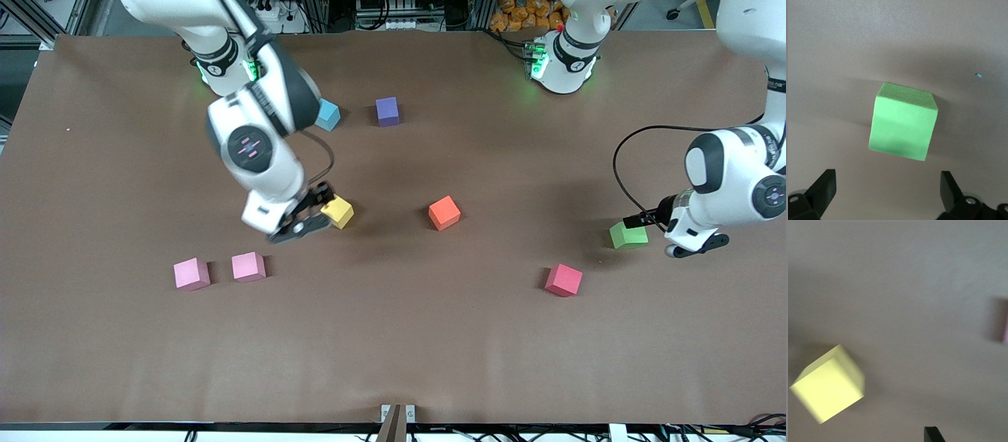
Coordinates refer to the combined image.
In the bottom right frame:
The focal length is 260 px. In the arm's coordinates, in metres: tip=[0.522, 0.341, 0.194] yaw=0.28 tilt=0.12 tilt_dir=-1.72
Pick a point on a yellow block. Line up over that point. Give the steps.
Yellow block: at (827, 383)
Spot straight below the gripper: (863, 348)
Gap right in the picture ≈ -0.037 m
Gap up in the picture ≈ -0.022 m
Picture right, in the arm's axes = (cos(yaw), sin(yaw)) = (cos(0.28), sin(0.28)) = (0.961, 0.276)
Picture up, in the arm's axes = (-sin(yaw), cos(yaw)) = (-0.276, 0.961)
Move = gap right × picture right + gap up × picture up = -0.037 × (0.961, 0.276) + (-0.022) × (-0.276, 0.961) = (-0.029, -0.031) m
Goal = tip + move = (0.522, 0.341) + (-0.029, -0.031) = (0.493, 0.310) m
Length of the move = √((-0.029)² + (-0.031)²) = 0.042 m
Already lined up (within 0.02 m)? 0.042 ≥ 0.02, so no
